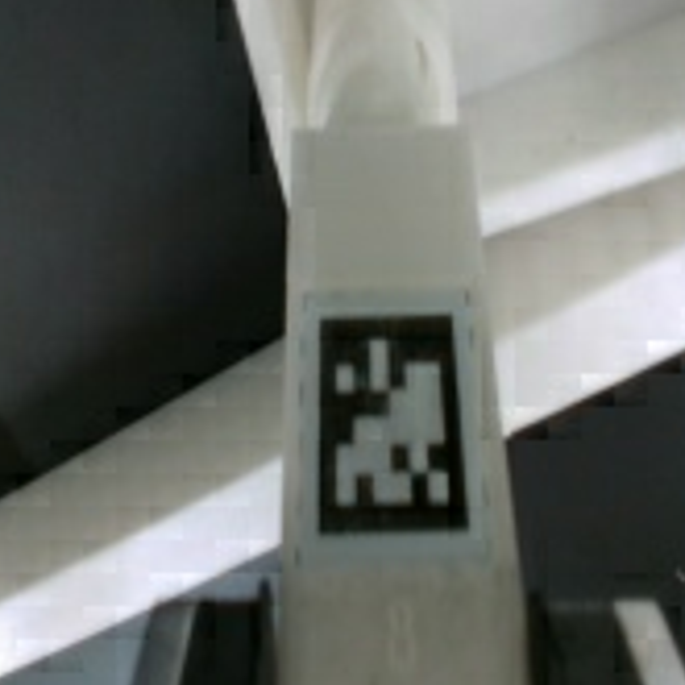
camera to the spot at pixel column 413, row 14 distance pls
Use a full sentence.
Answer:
The estimated depth of the spot at pixel column 413, row 14 from the camera is 4.2 inches.
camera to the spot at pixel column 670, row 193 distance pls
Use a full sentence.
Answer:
The estimated depth of the spot at pixel column 670, row 193 from the camera is 6.3 inches.
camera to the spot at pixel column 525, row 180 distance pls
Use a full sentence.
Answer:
The estimated depth of the spot at pixel column 525, row 180 from the camera is 6.0 inches.
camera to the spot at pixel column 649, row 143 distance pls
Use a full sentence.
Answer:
The estimated depth of the spot at pixel column 649, row 143 from the camera is 5.7 inches.
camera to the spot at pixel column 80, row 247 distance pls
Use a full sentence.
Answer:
The estimated depth of the spot at pixel column 80, row 247 from the camera is 8.0 inches.
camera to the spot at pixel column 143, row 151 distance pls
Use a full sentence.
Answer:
The estimated depth of the spot at pixel column 143, row 151 from the camera is 7.4 inches.
